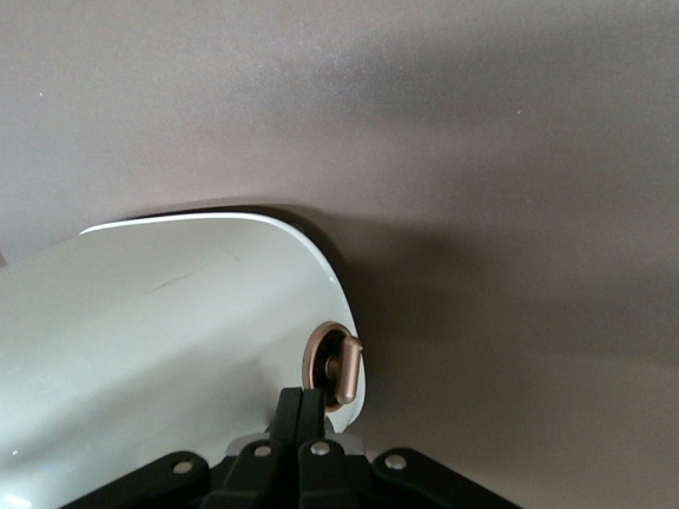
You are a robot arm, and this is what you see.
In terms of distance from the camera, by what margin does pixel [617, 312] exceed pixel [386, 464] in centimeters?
7.0

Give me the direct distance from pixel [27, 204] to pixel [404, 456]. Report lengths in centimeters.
38.7

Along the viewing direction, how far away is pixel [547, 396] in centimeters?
20.4

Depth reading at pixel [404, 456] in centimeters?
10.7

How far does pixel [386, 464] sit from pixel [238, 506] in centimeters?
3.6

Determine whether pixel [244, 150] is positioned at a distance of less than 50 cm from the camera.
Yes

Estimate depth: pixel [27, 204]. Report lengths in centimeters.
36.8

